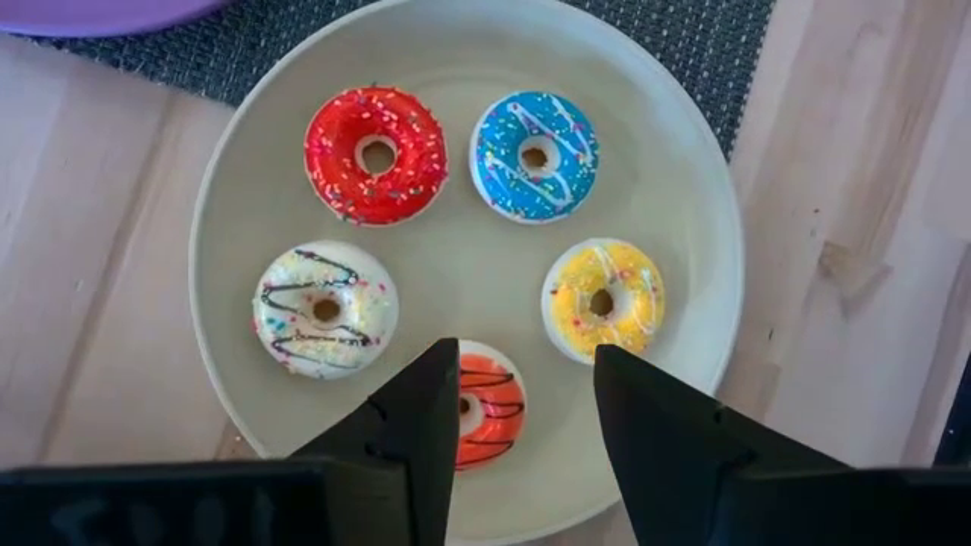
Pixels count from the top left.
Planning a pinch grasp on the small red donut at x=372, y=114: how wide is it in mm? Digits only.
47
Need depth of the orange donut at x=490, y=384 from the camera. Give it in mm. Digits only.
177
Any idea how wide the white donut at x=325, y=302 is in mm? Digits only.
47
Looking at this photo, what's the depth of the white donut at x=325, y=302 in mm? Digits only.
171
